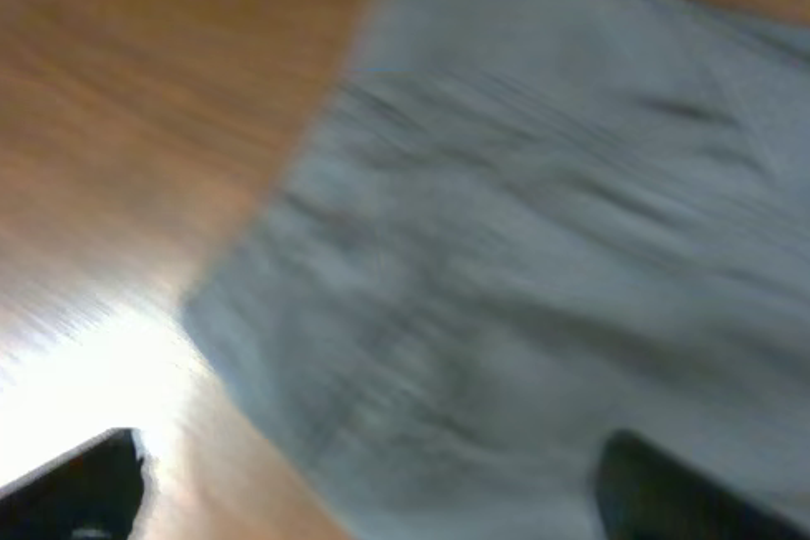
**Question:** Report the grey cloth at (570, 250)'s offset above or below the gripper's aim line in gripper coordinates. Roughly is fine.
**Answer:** Down 0.02 meters

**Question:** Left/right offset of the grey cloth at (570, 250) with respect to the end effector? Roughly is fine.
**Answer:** Right 0.09 meters

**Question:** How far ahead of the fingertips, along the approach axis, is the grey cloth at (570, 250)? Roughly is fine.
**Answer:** About 0.14 meters

